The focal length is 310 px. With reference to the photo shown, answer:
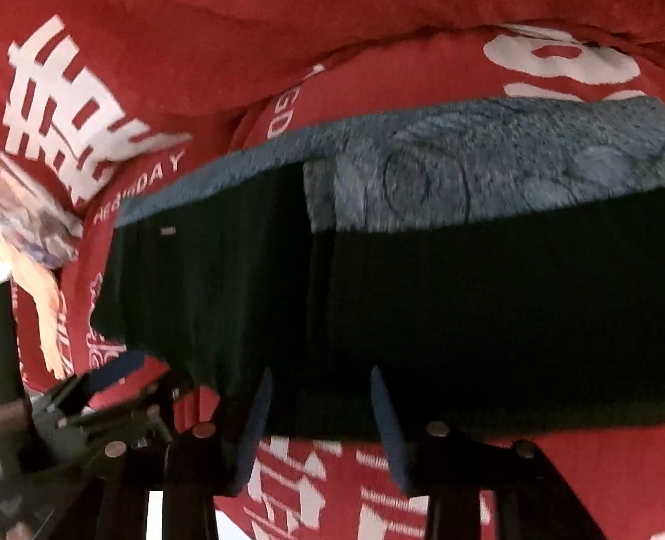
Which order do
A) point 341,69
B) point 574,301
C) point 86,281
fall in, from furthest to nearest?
point 86,281 → point 341,69 → point 574,301

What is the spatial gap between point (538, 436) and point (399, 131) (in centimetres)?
17.7

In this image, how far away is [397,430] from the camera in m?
0.079

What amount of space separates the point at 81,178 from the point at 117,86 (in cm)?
25.9

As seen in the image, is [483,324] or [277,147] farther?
[277,147]

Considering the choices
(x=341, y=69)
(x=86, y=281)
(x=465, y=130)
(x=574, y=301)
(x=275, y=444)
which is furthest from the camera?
(x=86, y=281)

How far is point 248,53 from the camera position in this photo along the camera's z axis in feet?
0.703

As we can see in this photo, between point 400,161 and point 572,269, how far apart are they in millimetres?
98

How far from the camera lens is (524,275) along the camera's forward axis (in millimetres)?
115

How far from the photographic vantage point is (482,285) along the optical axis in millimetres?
124

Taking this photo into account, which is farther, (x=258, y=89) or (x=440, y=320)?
(x=258, y=89)

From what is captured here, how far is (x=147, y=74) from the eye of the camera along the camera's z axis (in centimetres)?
21.2

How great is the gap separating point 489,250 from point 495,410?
0.075 meters

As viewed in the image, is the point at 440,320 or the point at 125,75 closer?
the point at 440,320

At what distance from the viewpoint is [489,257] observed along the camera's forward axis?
0.123m

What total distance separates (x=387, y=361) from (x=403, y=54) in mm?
233

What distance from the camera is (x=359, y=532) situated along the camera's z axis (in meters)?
0.151

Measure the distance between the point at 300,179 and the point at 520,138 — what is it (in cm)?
13.2

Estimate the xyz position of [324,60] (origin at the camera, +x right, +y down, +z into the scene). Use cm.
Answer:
(-0.6, -20.0, 24.1)

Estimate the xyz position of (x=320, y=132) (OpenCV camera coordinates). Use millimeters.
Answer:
(-7, -88, 181)

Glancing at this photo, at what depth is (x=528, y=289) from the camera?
0.114 m

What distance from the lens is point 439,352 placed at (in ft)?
0.433

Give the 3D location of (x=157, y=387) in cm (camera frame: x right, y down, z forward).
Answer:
(-9.2, 6.0, 13.3)
